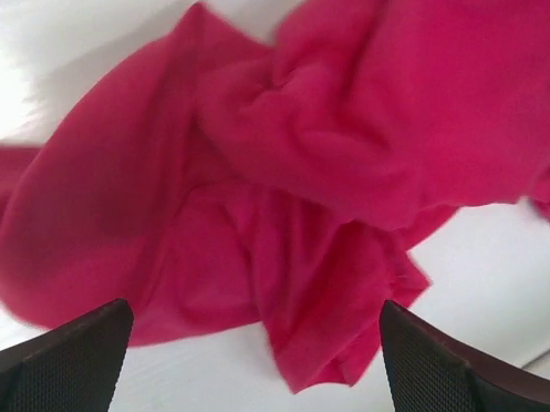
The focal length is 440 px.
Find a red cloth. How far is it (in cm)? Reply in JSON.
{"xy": [303, 176], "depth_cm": 19.1}
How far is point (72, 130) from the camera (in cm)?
17.0
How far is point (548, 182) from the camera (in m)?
0.29
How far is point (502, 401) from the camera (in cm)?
6.9
